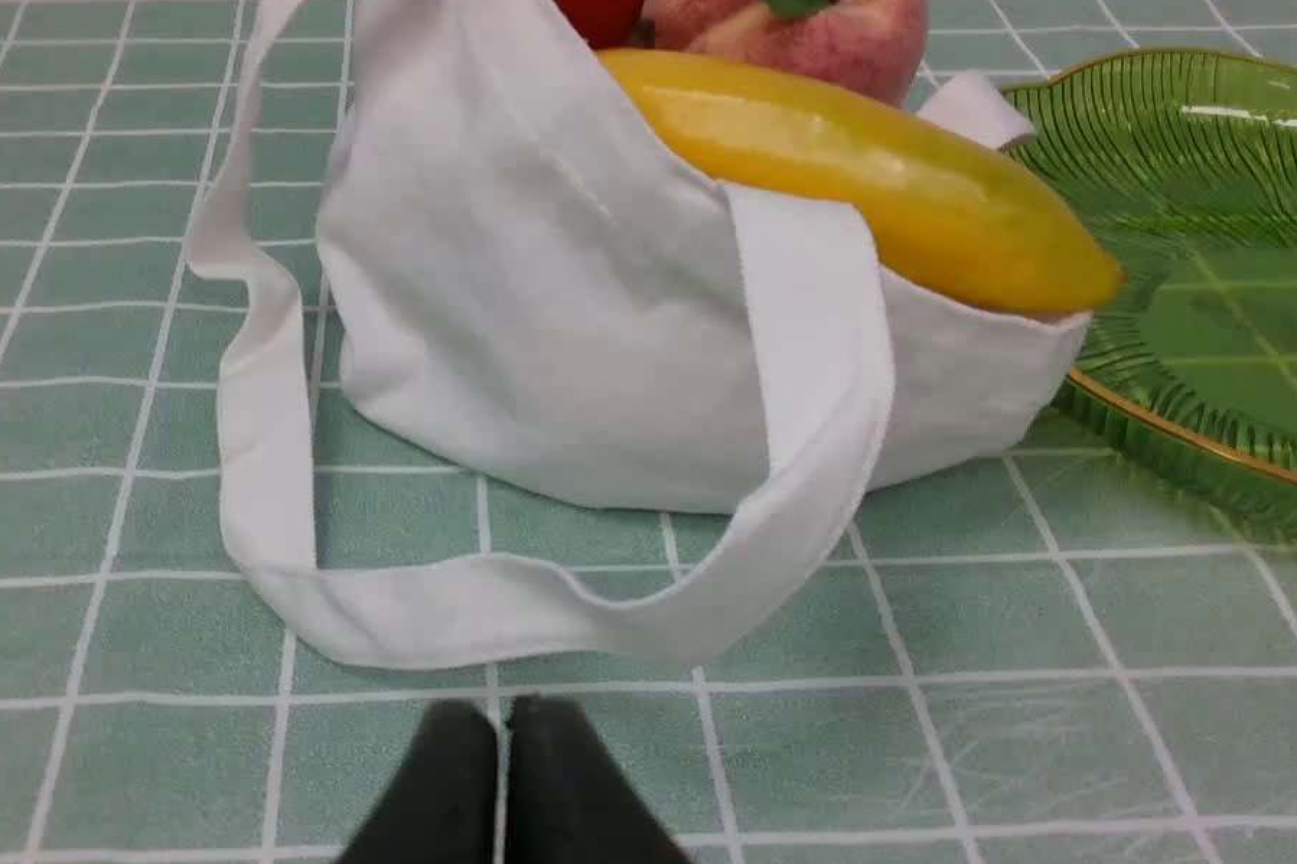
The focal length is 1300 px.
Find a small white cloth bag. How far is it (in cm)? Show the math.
Position in the image: (639, 335)
Edge pixels: (347, 663), (676, 157)
Size in pixels = √((676 - 347)² + (663 - 157)²) = 604 px
True size ≈ 13.0 cm
Depth = focal length × true size / size in pixels = 1300 × 13.0 / 604 = 28.0 cm
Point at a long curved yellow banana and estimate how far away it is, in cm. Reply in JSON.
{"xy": [980, 234], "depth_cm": 27.2}
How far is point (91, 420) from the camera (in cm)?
36.1
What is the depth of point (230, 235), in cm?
38.5
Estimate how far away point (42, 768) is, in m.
0.276
